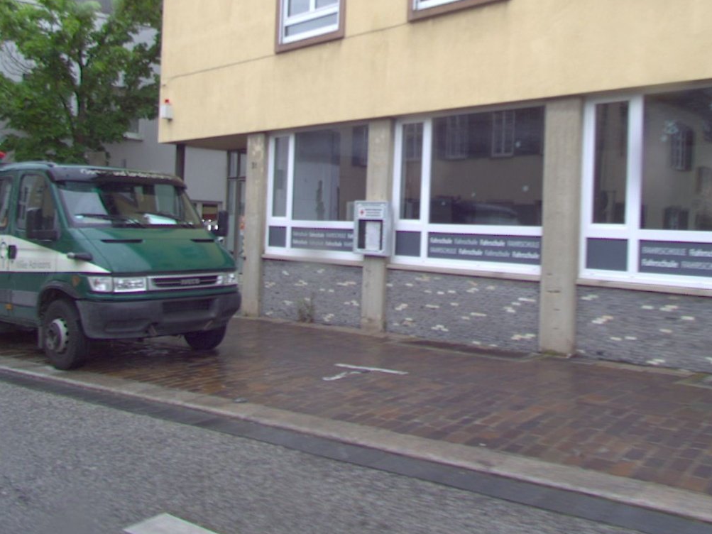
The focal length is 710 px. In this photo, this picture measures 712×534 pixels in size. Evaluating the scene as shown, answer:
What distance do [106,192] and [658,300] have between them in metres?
7.41

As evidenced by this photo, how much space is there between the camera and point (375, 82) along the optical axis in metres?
10.3

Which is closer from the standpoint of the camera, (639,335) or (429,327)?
(639,335)

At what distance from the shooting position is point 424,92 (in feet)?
31.5

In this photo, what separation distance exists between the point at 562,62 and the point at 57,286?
6065 mm

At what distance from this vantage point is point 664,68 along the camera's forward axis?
7.18m

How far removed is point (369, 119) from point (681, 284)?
5.07 m

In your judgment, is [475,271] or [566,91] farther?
[475,271]

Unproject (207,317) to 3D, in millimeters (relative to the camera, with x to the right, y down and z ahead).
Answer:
(-1588, 513, 7754)

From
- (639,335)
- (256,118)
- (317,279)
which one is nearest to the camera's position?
(639,335)

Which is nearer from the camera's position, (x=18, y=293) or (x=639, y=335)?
(x=639, y=335)

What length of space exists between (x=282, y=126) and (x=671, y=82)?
21.5 ft

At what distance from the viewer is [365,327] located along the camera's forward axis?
10.6 metres

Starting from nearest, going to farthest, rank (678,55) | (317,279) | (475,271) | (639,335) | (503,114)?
(678,55)
(639,335)
(475,271)
(503,114)
(317,279)

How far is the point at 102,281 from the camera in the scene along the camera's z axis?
7.35 meters

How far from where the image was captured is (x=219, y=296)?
318 inches

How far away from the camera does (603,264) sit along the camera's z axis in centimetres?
797

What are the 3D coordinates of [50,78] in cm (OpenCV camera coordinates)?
(-798, -481, 1859)

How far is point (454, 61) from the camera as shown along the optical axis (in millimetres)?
9244

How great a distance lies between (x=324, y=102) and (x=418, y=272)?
317 centimetres

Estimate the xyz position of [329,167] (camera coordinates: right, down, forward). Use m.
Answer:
(-0.50, -1.87, 13.58)

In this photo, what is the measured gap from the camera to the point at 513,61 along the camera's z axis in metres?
8.56

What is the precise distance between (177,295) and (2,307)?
2310 millimetres
